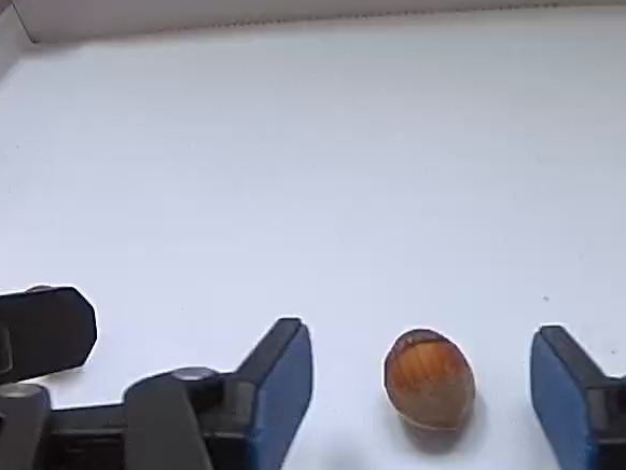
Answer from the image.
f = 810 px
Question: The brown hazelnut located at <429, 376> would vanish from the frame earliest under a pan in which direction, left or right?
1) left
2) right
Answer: 1

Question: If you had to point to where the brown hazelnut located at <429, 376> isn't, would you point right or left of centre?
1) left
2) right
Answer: 1

